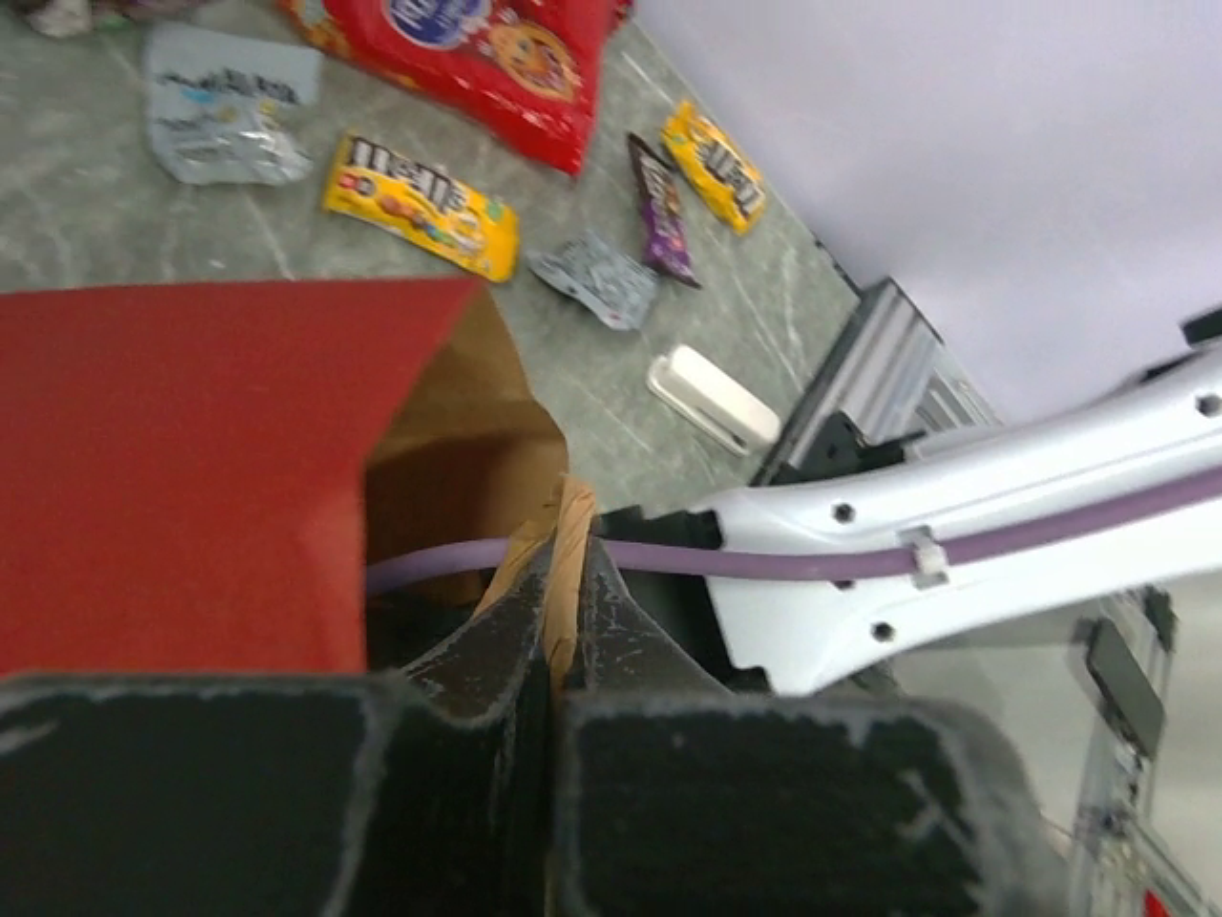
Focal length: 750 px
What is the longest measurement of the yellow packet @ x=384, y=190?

about 0.124 m

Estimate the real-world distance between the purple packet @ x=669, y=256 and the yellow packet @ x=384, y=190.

about 0.215 m

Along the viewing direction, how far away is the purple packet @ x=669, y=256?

about 0.563 m

